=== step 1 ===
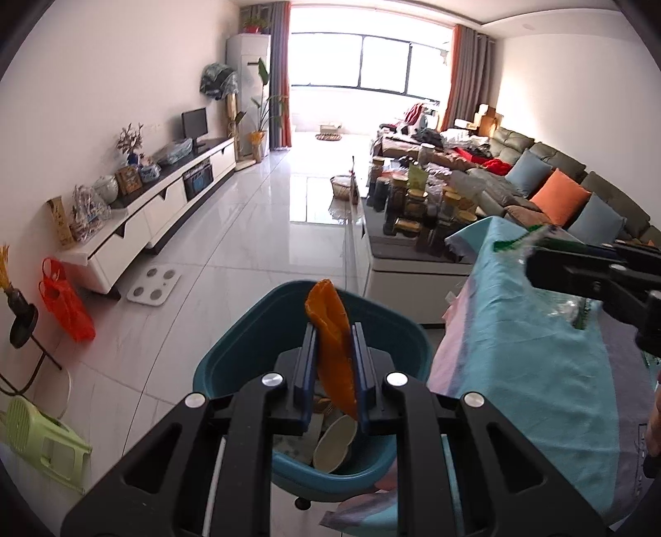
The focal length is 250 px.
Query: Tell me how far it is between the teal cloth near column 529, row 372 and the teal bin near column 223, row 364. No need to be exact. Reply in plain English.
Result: Measured point to point, the teal cloth near column 529, row 372 and the teal bin near column 223, row 364 are 284 millimetres apart.
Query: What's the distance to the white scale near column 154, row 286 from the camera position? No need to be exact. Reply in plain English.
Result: The camera sees the white scale near column 154, row 286 at a depth of 1157 millimetres.
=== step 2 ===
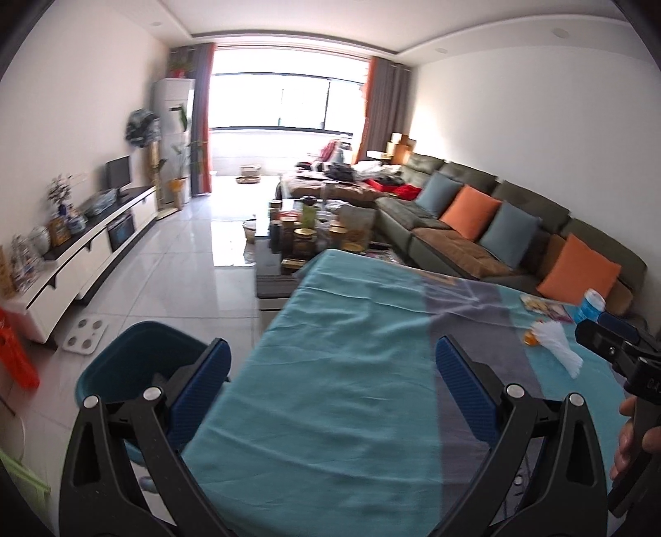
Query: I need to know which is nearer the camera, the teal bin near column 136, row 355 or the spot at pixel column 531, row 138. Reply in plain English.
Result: Between the spot at pixel column 531, row 138 and the teal bin near column 136, row 355, the nearer to the camera turns out to be the teal bin near column 136, row 355.
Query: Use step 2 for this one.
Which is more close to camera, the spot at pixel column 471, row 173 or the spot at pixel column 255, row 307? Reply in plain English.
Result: In the depth comparison of the spot at pixel column 471, row 173 and the spot at pixel column 255, row 307, the closer one is the spot at pixel column 255, row 307.
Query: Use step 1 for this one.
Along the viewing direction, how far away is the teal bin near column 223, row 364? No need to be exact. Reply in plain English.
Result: The teal bin near column 223, row 364 lies at roughly 222 millimetres from the camera.
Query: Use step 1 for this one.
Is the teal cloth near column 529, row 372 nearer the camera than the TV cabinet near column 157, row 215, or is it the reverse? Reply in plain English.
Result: Of the teal cloth near column 529, row 372 and the TV cabinet near column 157, row 215, nearest the camera position is the teal cloth.
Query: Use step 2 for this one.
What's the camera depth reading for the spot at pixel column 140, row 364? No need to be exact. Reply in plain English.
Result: The camera sees the spot at pixel column 140, row 364 at a depth of 300 millimetres.
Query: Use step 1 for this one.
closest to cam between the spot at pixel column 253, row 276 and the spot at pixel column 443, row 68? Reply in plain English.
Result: Comparing the spot at pixel column 253, row 276 with the spot at pixel column 443, row 68, the nearer to the camera is the spot at pixel column 253, row 276.
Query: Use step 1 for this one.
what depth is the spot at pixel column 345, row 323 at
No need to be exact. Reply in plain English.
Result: The depth of the spot at pixel column 345, row 323 is 123 millimetres.
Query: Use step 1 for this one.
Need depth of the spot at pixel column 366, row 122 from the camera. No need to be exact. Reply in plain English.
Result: The photo places the spot at pixel column 366, row 122 at a depth of 4286 millimetres.
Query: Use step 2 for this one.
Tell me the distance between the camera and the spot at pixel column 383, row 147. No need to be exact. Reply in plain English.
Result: Judging by eye, the spot at pixel column 383, row 147 is 3518 millimetres from the camera.
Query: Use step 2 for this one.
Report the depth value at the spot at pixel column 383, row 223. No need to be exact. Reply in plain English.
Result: The depth of the spot at pixel column 383, row 223 is 2252 millimetres.
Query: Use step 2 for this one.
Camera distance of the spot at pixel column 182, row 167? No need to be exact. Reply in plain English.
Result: The depth of the spot at pixel column 182, row 167 is 2686 millimetres.
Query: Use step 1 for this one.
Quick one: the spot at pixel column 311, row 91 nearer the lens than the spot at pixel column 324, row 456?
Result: no
